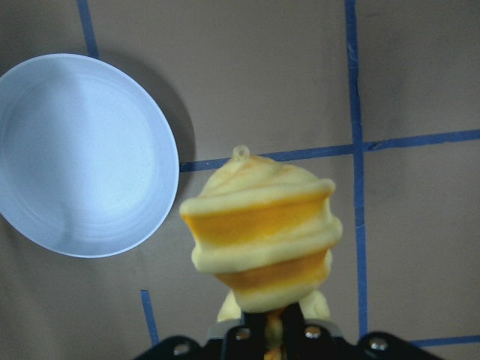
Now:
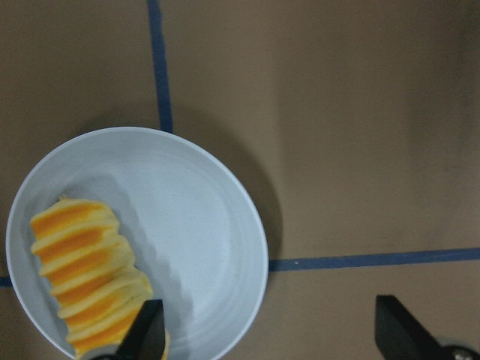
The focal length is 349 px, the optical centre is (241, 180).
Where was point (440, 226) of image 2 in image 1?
[315, 128]
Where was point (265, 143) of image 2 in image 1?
[174, 66]
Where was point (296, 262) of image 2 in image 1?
[208, 162]
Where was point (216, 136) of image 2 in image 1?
[134, 62]
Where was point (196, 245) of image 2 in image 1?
[127, 153]
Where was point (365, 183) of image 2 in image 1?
[255, 95]
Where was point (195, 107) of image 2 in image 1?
[115, 38]
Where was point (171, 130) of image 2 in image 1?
[98, 58]
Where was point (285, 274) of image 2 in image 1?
[199, 173]
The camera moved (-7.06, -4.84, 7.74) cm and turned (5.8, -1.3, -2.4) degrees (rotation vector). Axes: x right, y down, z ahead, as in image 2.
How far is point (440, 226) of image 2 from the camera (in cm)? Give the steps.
Same point in image 1: (315, 128)
Lens distortion: small
Corrected for the turn = (315, 128) rotated by (-5.8, 1.3, 2.4) degrees = (324, 167)
Shift in x = 324 − 440 = -116 px
Pixels from centre = 324 − 241 = 83 px
Depth = (focal length × move right − pixels from centre × move ahead) ÷ shift = (349 × (-7.06) − 83 × 7.74) ÷ (-116) = (-2463.94 − 642.42) ÷ (-116) = -3106.36 ÷ (-116) = 26.8 cm
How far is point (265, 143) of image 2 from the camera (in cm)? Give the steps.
Same point in image 1: (174, 66)
Lens distortion: small
Corrected for the turn = (174, 66) rotated by (-5.8, 1.3, 2.4) degrees = (188, 102)
Shift in x = 188 − 265 = -77 px
Pixels from centre = 188 − 241 = -53 px
Depth = (focal length × move right − pixels from centre × move ahead) ÷ shift = (349 × (-7.06) − (-53) × 7.74) ÷ (-77) = (-2463.94 − (-410.22)) ÷ (-77) = -2053.72 ÷ (-77) = 26.7 cm
